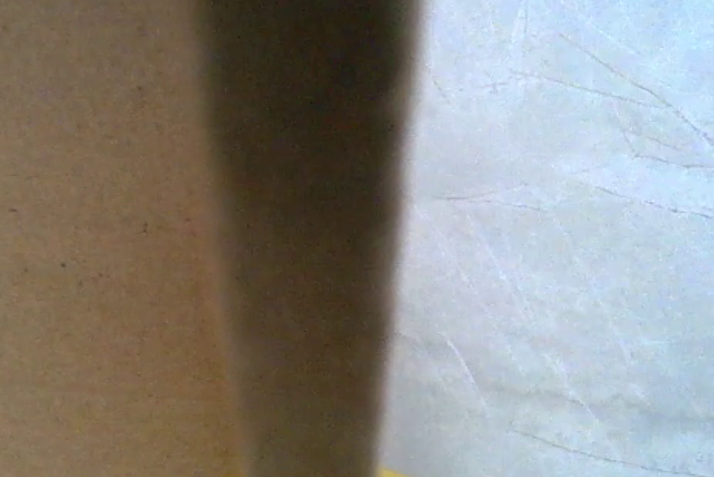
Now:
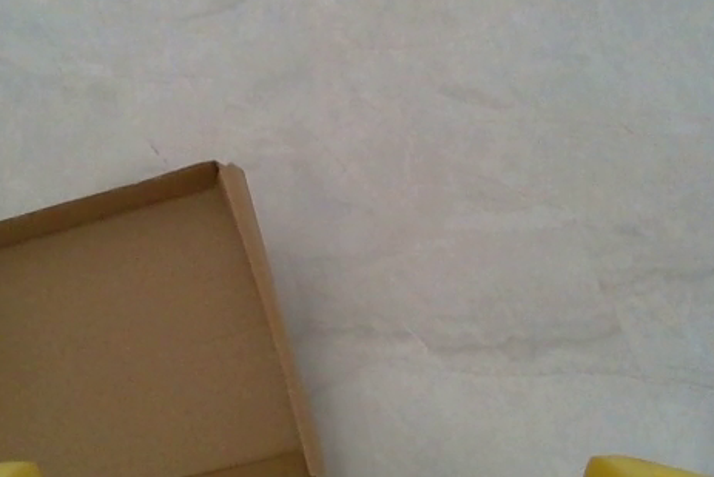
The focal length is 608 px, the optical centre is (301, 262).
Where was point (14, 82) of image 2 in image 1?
out of view
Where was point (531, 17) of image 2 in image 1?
out of view
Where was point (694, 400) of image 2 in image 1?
out of view
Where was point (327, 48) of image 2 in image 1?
out of view
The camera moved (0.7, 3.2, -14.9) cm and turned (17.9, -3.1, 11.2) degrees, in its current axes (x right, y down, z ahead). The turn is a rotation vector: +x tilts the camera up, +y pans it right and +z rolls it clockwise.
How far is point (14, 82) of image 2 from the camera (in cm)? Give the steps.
Same point in image 1: out of view, so can't triangulate
Depth ≈ 42.9 cm
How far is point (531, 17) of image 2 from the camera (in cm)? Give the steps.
Same point in image 1: out of view, so can't triangulate
Depth ≈ 36.8 cm
